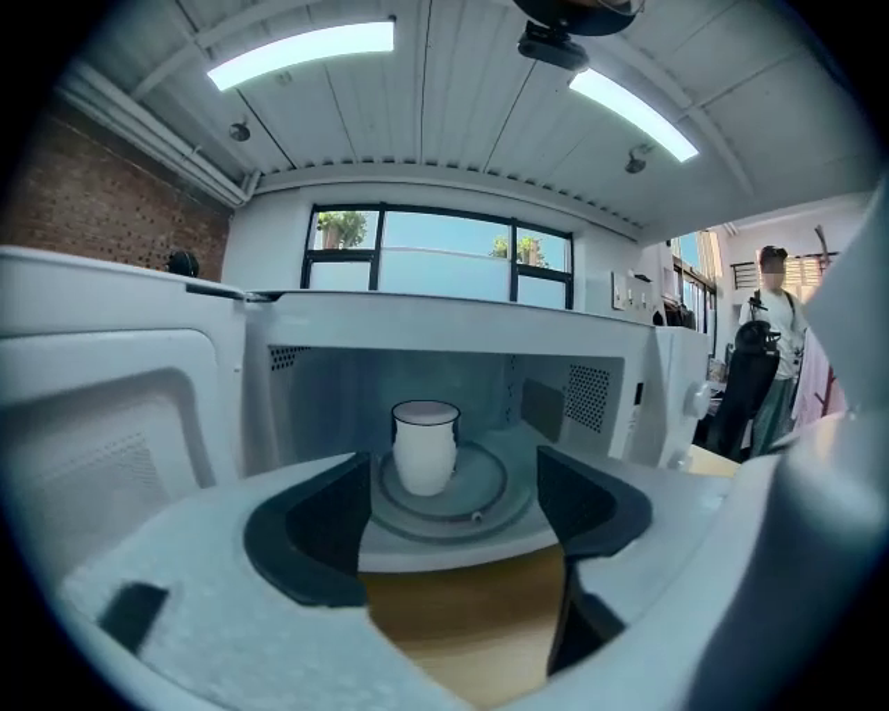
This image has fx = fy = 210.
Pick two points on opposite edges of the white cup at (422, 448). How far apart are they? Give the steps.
Actual size ≈ 6.7 cm
Edge pixels: (392, 448), (456, 448)
Apparent size = 456 - 392 = 64 px
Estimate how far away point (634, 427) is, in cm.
15.7
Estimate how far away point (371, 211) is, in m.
2.183
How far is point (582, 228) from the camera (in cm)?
222.6
